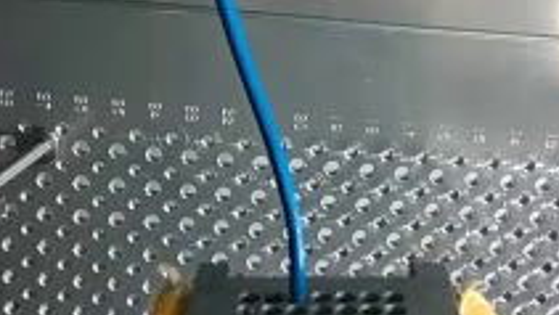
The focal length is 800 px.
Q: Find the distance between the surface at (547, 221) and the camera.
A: Approx. 45.1 centimeters.
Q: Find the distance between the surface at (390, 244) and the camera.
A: Approx. 45.8 centimeters.
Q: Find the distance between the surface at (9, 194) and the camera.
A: Approx. 45.5 centimeters.
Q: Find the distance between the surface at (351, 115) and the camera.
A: Approx. 43.9 centimeters.
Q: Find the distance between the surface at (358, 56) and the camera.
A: Approx. 43.0 centimeters.
